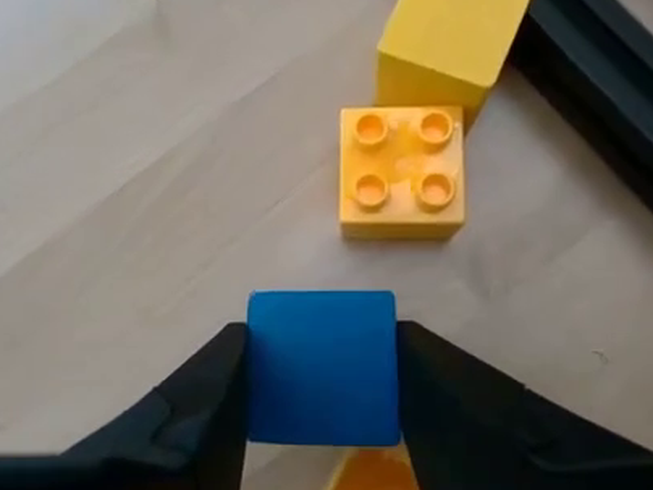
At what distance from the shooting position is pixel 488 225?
0.515 ft

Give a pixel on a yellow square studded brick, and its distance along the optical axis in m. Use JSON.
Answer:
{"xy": [403, 168], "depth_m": 0.140}

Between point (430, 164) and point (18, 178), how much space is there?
135mm

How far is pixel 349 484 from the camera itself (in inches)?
4.90

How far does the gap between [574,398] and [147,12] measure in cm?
18.0

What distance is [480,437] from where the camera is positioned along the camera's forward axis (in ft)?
0.233

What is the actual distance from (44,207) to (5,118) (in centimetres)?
3.7

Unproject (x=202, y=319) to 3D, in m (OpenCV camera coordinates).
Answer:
(-0.038, 0.023, 0.157)

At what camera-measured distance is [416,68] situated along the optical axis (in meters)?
0.137

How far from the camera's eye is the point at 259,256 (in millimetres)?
160

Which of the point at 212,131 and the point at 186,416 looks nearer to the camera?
the point at 186,416

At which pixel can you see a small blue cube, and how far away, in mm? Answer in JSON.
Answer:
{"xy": [322, 363], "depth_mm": 100}

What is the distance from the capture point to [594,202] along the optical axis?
156 millimetres

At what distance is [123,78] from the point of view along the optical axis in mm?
174

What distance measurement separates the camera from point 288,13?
17.5cm

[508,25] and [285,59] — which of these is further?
[285,59]

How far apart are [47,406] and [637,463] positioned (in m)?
0.160

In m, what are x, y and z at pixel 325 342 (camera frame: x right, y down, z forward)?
(0.000, 0.019, 0.101)

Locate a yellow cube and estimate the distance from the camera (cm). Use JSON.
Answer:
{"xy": [451, 23], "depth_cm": 13.7}

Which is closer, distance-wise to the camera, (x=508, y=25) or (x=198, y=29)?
(x=508, y=25)
